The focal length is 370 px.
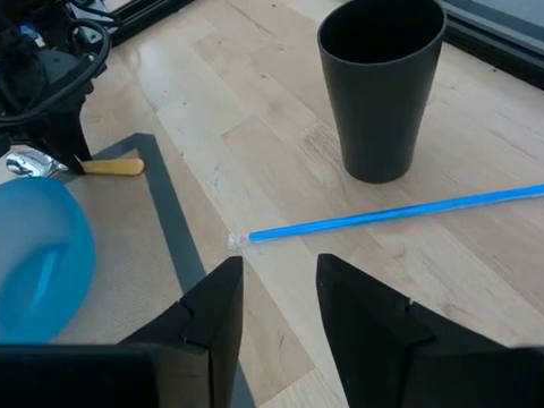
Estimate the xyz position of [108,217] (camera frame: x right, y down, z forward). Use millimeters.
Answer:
(-173, 14, 372)

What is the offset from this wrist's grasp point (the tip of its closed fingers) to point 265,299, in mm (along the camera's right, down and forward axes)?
(-7, 56, 179)

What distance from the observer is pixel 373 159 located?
0.297 m

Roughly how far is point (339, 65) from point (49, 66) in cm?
27.0

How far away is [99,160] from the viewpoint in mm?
426

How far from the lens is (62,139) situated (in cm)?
37.8

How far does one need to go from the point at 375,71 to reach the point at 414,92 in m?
0.036

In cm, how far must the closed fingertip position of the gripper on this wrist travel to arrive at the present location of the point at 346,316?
3.1

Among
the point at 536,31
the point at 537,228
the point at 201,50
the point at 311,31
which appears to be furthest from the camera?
the point at 201,50

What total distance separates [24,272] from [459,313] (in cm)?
38.6

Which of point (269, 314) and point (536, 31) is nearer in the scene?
point (269, 314)

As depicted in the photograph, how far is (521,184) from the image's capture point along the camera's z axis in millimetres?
296

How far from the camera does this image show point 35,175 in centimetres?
42.0

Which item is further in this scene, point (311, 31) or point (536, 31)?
point (311, 31)

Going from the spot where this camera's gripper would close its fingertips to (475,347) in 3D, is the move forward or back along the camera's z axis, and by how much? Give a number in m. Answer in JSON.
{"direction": "back", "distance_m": 0.051}

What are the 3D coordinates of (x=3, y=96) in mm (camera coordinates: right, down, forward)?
(-238, -95, 305)

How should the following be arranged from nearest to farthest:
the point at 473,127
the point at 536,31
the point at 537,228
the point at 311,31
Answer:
1. the point at 537,228
2. the point at 473,127
3. the point at 536,31
4. the point at 311,31

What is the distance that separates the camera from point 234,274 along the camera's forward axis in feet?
0.287

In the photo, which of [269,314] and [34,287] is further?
[34,287]

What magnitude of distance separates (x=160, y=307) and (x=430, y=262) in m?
0.216

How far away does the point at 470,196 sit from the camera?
29.7 centimetres

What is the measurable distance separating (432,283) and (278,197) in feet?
0.470

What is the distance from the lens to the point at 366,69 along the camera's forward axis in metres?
0.219

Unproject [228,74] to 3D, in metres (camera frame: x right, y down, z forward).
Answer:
(-0.056, -0.164, 0.460)

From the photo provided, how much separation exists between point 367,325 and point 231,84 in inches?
16.38

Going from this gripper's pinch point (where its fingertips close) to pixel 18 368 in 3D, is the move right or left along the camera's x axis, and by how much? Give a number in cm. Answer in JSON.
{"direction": "left", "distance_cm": 2.6}

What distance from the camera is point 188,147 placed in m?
0.402
